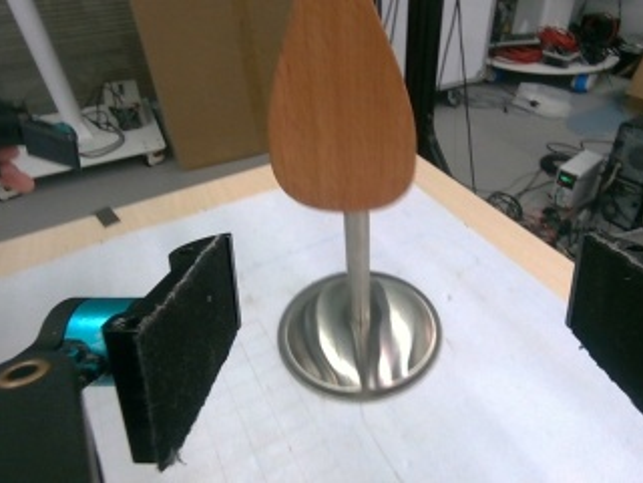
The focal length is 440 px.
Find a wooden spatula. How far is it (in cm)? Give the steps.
Position in the image: (340, 115)
Edge pixels: (270, 105), (408, 105)
Size in pixels = 408 - 270 = 138 px
Physical size ≈ 6.7 cm
Depth = focal length · physical size / size in pixels = 440 · 6.7 / 138 = 21.4 cm
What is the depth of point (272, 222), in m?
0.532
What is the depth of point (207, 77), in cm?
171.0
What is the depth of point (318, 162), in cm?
22.7
